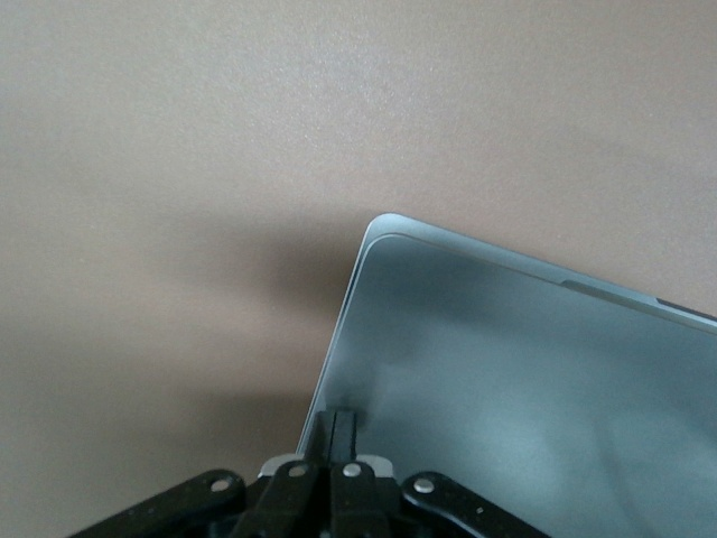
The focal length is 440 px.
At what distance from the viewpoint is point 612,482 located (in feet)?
0.649

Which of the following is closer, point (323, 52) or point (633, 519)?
point (323, 52)

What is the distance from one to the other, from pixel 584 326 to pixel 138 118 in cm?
20.1

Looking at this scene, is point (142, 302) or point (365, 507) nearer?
point (365, 507)

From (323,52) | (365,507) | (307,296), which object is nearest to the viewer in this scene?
(365,507)

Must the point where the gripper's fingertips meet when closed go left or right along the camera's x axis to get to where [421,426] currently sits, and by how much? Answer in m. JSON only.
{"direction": "right", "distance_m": 0.037}

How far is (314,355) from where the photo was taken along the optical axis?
0.629ft

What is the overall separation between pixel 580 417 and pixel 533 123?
0.420 feet

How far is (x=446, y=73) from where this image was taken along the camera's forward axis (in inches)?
6.62

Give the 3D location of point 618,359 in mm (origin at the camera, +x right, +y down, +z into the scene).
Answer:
(111, 37, 185)

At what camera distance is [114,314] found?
0.616ft

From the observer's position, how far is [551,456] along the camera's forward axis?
195 mm

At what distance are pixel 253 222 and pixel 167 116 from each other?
53 millimetres

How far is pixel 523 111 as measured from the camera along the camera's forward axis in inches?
6.73

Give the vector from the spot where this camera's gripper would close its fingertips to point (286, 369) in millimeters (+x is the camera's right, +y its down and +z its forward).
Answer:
(-23, -20, 29)

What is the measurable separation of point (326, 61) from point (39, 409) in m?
0.199

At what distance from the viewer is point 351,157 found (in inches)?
6.87

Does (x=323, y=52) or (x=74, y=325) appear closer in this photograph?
(x=323, y=52)

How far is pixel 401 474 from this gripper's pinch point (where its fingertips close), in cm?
5.2

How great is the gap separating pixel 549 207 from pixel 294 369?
0.423 ft

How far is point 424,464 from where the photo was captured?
7.68 inches

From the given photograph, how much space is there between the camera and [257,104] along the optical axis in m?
0.170

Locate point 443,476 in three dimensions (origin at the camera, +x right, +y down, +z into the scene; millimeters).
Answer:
(21, 53, 114)

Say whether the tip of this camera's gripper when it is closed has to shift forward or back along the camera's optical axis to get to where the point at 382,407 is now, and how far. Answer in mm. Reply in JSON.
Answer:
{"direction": "forward", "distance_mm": 25}

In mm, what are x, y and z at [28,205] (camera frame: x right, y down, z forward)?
(-138, -28, 178)

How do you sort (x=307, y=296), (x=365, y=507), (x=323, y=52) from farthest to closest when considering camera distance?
(x=307, y=296) > (x=323, y=52) > (x=365, y=507)

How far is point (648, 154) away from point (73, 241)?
0.240 metres
